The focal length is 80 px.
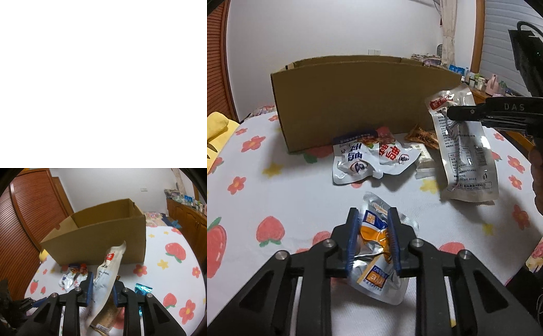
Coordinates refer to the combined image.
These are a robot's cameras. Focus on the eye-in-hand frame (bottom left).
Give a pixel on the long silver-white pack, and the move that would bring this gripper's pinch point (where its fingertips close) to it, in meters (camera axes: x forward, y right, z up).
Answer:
(108,277), offset (-0.038, 0.008, 0.008)

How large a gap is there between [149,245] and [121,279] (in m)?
0.130

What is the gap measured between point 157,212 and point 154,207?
16.0cm

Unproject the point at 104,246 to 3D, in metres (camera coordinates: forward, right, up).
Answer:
(0.161, 0.007, 0.014)

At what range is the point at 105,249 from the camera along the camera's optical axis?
0.542 feet

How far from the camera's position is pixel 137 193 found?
1224mm

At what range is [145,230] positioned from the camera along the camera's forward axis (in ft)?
0.372

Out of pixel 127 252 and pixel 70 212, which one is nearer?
pixel 127 252

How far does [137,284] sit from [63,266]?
24.4cm

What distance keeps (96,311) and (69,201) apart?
2.238 meters

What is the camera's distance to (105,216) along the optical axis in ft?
1.090

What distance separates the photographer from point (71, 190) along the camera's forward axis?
141.2 centimetres

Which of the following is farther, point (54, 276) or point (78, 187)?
point (78, 187)

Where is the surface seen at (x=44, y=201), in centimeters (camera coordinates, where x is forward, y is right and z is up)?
(65.1, -71.1, 65.1)

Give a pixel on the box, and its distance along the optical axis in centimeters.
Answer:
[103,240], 14.9 centimeters

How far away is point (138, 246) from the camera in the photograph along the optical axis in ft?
0.463

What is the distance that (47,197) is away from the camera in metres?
0.666

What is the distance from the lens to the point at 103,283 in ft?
0.298

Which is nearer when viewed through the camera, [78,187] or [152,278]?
[152,278]

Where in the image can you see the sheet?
(174, 277)
